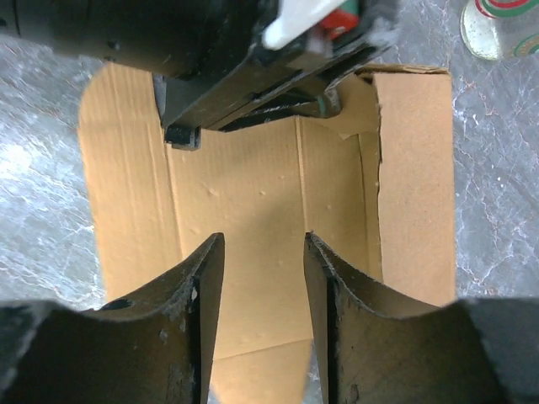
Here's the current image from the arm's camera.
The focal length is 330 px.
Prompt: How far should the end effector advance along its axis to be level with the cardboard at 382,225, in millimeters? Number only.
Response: 8

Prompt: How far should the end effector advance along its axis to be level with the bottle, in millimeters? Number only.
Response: 155

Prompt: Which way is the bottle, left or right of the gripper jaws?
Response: right

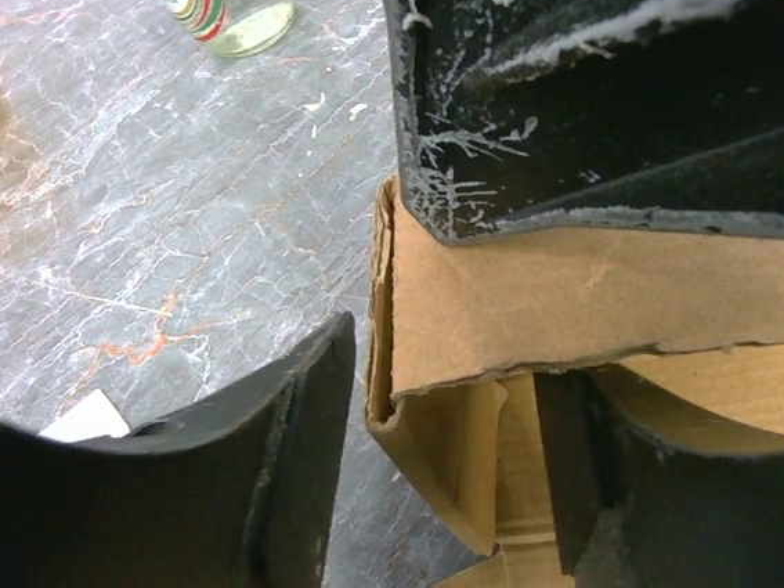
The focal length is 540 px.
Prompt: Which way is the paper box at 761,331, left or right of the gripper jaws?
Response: right

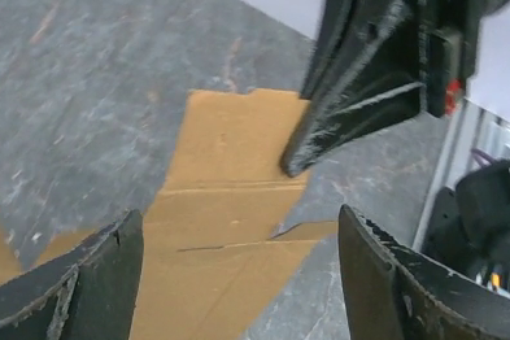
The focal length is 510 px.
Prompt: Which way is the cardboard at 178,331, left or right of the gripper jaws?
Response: left

